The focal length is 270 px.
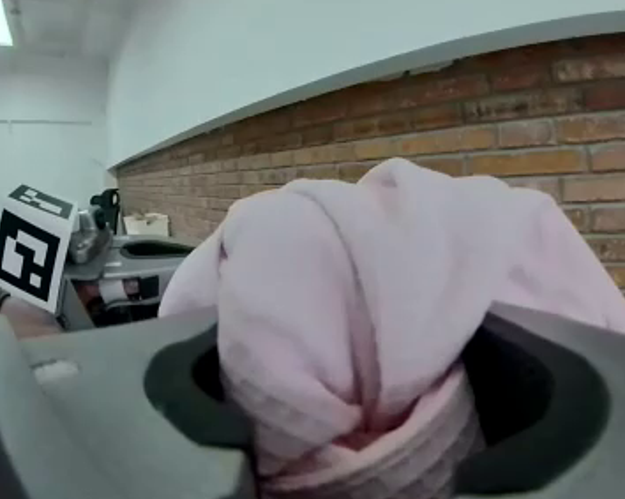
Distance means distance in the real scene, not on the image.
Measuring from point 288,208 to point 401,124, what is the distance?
1.884 feet

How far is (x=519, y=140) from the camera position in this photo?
1.277ft

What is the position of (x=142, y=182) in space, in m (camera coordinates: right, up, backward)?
(-1.660, 0.547, -2.400)

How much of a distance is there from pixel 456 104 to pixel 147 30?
2.047 metres

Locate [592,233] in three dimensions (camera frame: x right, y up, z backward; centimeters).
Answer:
(52.0, -1.1, -35.0)

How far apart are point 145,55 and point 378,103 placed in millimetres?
1766

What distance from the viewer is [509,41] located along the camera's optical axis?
0.913 ft

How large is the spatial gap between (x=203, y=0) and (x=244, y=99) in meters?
0.597

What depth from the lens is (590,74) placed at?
0.814ft

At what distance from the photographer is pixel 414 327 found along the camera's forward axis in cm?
8.9

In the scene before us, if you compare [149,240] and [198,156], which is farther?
[198,156]

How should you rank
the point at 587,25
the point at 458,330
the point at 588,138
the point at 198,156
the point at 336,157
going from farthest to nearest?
the point at 198,156, the point at 336,157, the point at 588,138, the point at 587,25, the point at 458,330

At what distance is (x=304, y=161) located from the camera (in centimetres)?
80.9

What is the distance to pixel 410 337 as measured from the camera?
89 millimetres

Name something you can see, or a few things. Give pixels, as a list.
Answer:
- pink garment [369,268]

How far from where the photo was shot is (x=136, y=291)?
21.2 centimetres

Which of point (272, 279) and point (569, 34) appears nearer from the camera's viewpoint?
point (272, 279)

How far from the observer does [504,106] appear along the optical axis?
1.264ft
